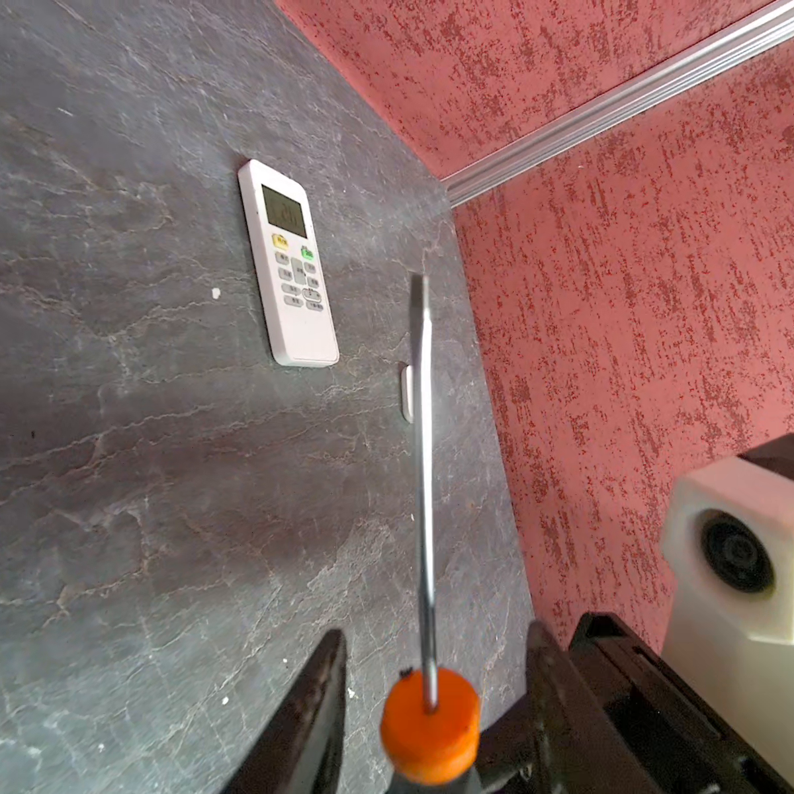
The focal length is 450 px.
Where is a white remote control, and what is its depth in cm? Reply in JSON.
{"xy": [289, 274], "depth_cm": 29.9}
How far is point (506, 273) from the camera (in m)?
0.724
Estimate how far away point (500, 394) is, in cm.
71.9
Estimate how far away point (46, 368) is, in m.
0.181
